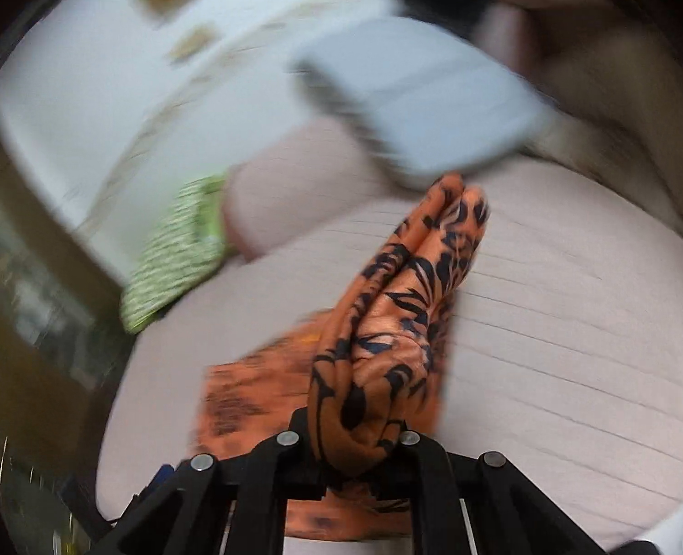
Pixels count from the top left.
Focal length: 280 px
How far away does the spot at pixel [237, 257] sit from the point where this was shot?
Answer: About 738 millimeters
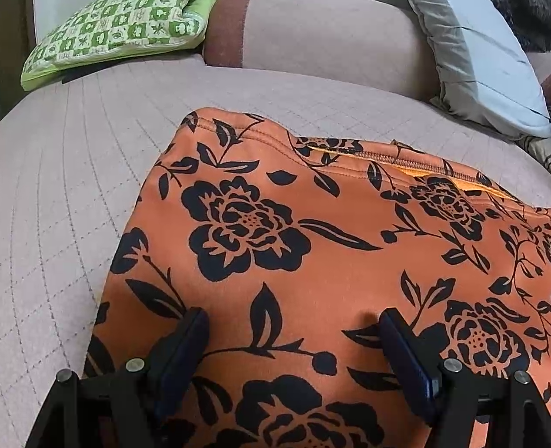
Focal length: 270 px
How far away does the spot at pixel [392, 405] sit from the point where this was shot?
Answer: About 95 millimeters
